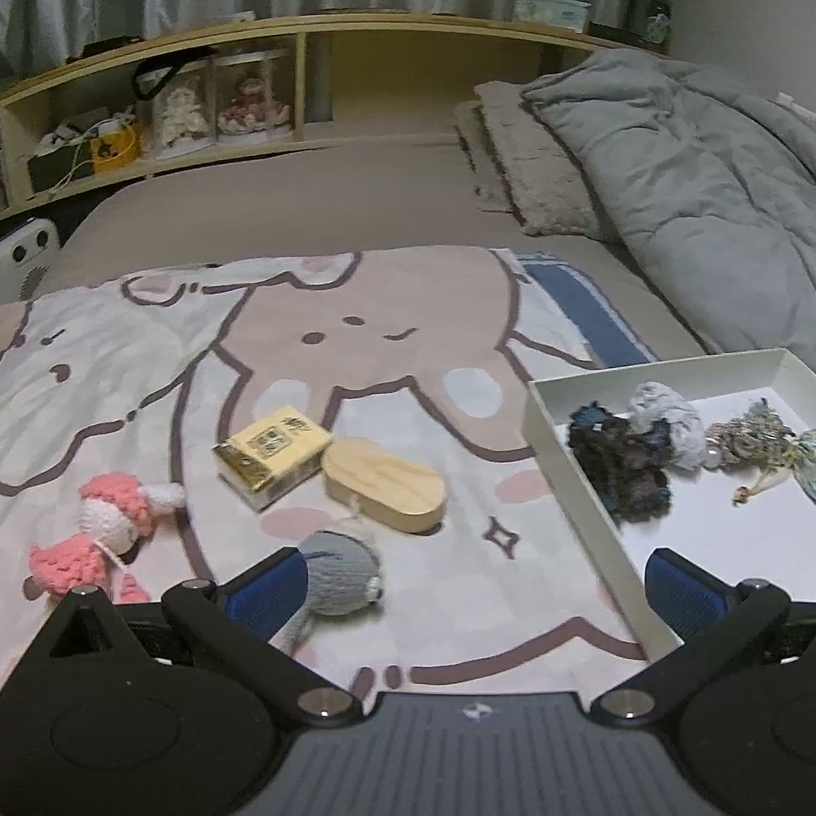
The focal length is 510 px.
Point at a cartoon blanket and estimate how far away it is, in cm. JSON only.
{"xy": [375, 317], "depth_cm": 50.7}
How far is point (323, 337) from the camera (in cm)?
47.2
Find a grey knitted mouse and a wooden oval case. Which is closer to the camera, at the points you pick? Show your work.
Grey knitted mouse: at (344, 571), depth ≈ 26.4 cm
Wooden oval case: at (385, 492), depth ≈ 33.3 cm
Comparison: 26.4 < 33.3
Closer to the camera: grey knitted mouse
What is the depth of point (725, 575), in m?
0.321
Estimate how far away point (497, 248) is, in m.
0.643
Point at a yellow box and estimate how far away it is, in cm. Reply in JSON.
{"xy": [272, 455], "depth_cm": 33.3}
